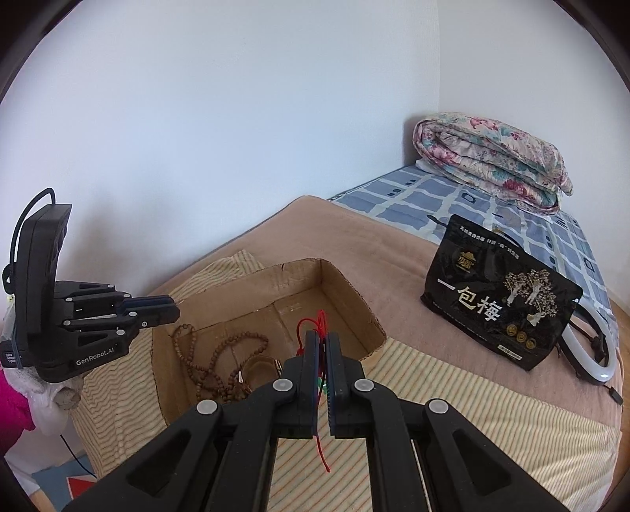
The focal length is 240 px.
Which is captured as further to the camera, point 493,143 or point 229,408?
point 493,143

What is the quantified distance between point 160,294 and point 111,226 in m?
0.16

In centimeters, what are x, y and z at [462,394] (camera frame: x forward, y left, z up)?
(23.9, -18.4, -15.2)

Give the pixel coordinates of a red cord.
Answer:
(322, 324)

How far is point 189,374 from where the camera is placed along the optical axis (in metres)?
0.26

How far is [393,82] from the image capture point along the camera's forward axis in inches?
26.51

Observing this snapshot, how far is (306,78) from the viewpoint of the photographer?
0.44m

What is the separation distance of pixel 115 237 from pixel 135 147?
15.9 centimetres

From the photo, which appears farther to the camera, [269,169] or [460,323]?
[269,169]

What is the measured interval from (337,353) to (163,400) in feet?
0.71

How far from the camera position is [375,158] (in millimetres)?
809

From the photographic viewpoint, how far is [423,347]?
0.995 ft

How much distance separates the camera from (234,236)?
52.6 cm

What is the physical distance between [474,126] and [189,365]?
44.02 inches

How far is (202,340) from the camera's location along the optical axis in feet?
1.01

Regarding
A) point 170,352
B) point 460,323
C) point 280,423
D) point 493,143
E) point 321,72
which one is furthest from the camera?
point 493,143

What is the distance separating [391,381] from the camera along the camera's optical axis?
268 mm

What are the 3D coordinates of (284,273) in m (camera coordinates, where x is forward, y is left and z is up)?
(0.346, 0.047, 0.000)
